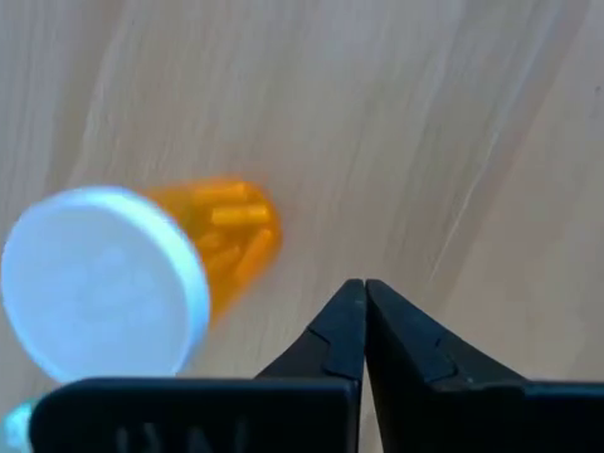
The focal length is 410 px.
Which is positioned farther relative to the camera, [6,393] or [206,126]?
[6,393]

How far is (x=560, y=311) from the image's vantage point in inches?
10.47

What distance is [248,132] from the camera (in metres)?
0.15

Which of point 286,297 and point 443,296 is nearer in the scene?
point 286,297

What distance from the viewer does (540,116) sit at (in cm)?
24.6

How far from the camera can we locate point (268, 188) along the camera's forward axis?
14.9cm

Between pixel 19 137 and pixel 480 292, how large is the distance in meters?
0.27

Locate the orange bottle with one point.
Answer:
(229, 233)

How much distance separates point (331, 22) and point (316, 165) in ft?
0.15

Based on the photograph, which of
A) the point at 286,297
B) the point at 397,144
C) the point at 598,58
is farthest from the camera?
the point at 598,58

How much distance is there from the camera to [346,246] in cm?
14.7

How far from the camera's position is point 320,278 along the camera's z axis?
15.1 centimetres

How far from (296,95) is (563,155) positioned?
0.20 meters

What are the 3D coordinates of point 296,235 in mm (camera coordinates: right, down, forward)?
(-2, 3, 150)

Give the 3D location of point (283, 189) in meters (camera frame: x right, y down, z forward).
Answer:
(-0.006, -0.013, 0.148)

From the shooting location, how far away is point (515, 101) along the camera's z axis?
24.9 cm

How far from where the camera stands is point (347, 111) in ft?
0.45

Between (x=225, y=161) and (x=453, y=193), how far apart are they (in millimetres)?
176
